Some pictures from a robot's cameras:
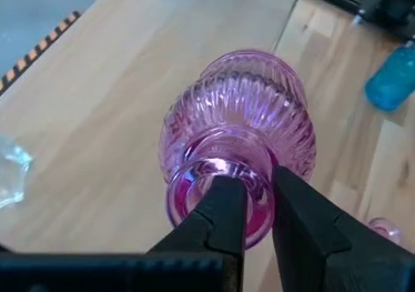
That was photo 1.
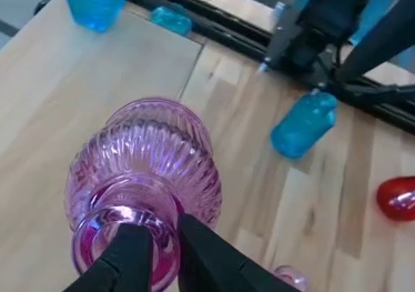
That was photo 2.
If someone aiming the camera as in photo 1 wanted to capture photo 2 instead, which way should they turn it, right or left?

right

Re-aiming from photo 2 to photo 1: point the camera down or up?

down

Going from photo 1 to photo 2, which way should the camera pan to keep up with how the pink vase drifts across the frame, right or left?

left

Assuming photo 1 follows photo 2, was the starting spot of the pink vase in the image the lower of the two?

yes

